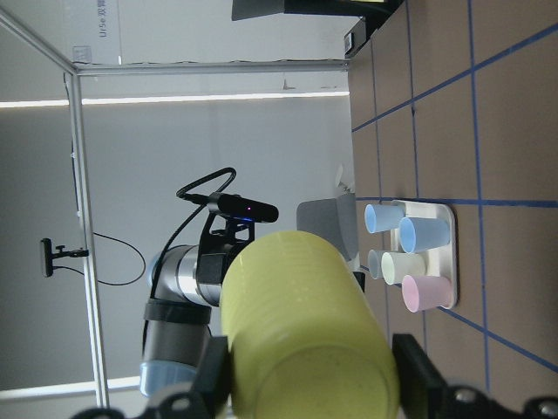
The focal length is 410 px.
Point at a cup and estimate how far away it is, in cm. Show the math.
Pixel: (421, 235)
Opposite edges: (399, 235), (449, 235)
Size in the image = 449 - 399 = 50 px
Real size: about 9.9 cm
Distance from the camera = focal length * real size / size in the image = 410 * 9.9 / 50 = 81.2 cm
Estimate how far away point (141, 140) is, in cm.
239.4
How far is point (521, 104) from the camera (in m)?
0.612
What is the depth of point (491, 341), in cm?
73.0
